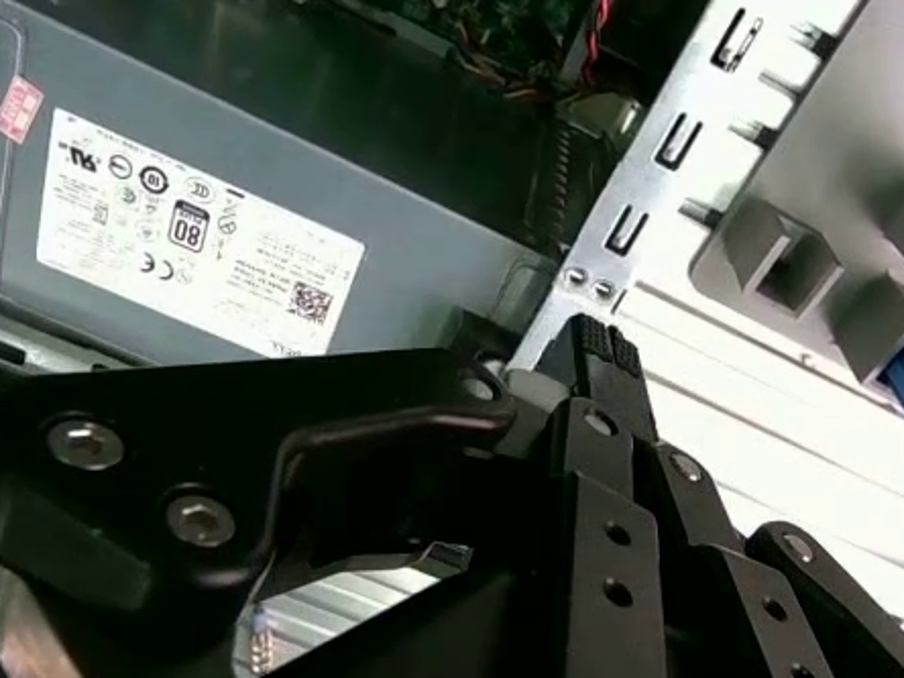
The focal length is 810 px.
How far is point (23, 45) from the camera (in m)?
0.180
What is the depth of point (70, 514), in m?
0.066
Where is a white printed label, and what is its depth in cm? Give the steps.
Location: (137, 224)
Endpoints: (45, 183), (338, 312)
Span in the image = √((338 - 45)² + (312 - 183)²) = 320 px
Physical span ≈ 7.7 cm
Distance = focal length · physical span / span in the image = 810 · 7.7 / 320 = 19.5 cm
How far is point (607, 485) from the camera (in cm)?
11.0
